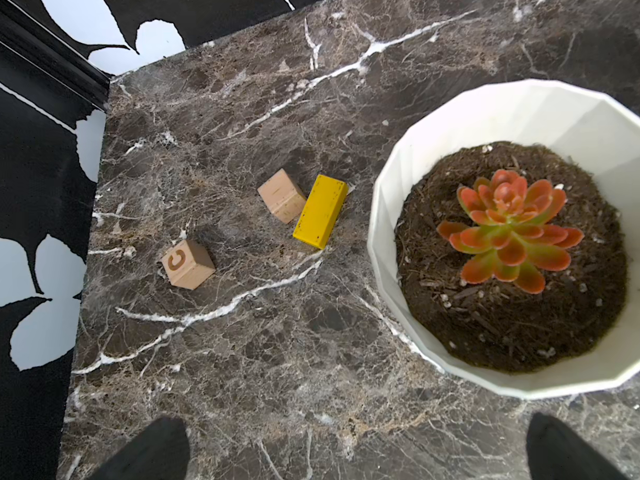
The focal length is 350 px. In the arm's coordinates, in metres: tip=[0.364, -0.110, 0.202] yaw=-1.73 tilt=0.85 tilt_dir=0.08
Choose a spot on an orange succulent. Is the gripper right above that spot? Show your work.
Orange succulent: at (515, 244)
Going straight down, the gripper lands at: (418, 391)
Error right in the image ≈ 0.061 m
Error up in the image ≈ 0.068 m
Image right, in the arm's axes = (cos(yaw), sin(yaw)) = (cos(-1.73), sin(-1.73)) = (-0.159, -0.987)
Image up, in the arm's axes = (-sin(yaw), cos(yaw)) = (0.987, -0.159)
Move = error right · image right + error up · image up = 0.061 · (-0.159, -0.987) + 0.068 · (0.987, -0.159) = (0.057, -0.071) m
Goal = tip + move = (0.364, -0.110) + (0.057, -0.071) = (0.421, -0.181) m
Length of the move = √(0.057² + (-0.071)²) = 0.091 m
Lined up (within 0.02 m)? 0.091 ≥ 0.02, so no
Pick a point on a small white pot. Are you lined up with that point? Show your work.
Small white pot: at (574, 120)
Going straight down, the gripper lands at: (418, 391)
Error right in the image ≈ 0.097 m
Error up in the image ≈ 0.126 m
Image right, in the arm's axes = (cos(yaw), sin(yaw)) = (cos(-1.73), sin(-1.73)) = (-0.159, -0.987)
Image up, in the arm's axes = (-sin(yaw), cos(yaw)) = (0.987, -0.159)
Move = error right · image right + error up · image up = 0.097 · (-0.159, -0.987) + 0.126 · (0.987, -0.159) = (0.109, -0.116) m
Goal = tip + move = (0.364, -0.110) + (0.109, -0.116) = (0.473, -0.226) m
Length of the move = √(0.109² + (-0.116)²) = 0.159 m
Lined up (within 0.02 m)? 0.159 ≥ 0.02, so no
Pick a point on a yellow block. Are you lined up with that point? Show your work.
Yellow block: at (320, 213)
Going straight down, the gripper lands at: (418, 391)
Error right in the image ≈ -0.076 m
Error up in the image ≈ 0.136 m
Image right, in the arm's axes = (cos(yaw), sin(yaw)) = (cos(-1.73), sin(-1.73)) = (-0.159, -0.987)
Image up, in the arm's axes = (-sin(yaw), cos(yaw)) = (0.987, -0.159)
Move = error right · image right + error up · image up = -0.076 · (-0.159, -0.987) + 0.136 · (0.987, -0.159) = (0.146, 0.053) m
Goal = tip + move = (0.364, -0.110) + (0.146, 0.053) = (0.510, -0.057) m
Length of the move = √(0.146² + 0.053²) = 0.155 m
Lined up (within 0.02 m)? 0.155 ≥ 0.02, so no
